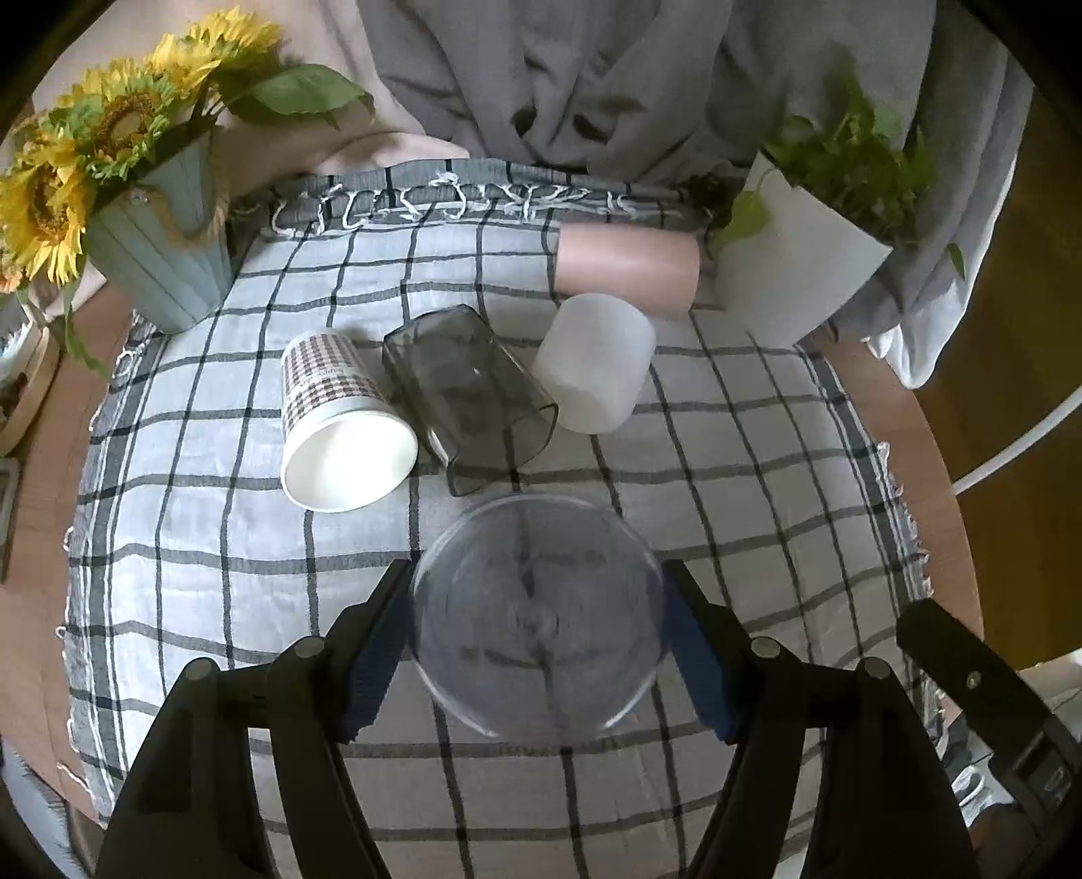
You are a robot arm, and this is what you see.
If the image were spun half a turn in its own plane, would the pink cup seen at column 626, row 268 lie to the left or right of the green plant seen at column 792, row 271?
right
Which side of the green plant seen at column 792, row 271, right or left from the camera's view, is nearer to the white cup seen at column 596, row 362 for a hand to reach in?
left
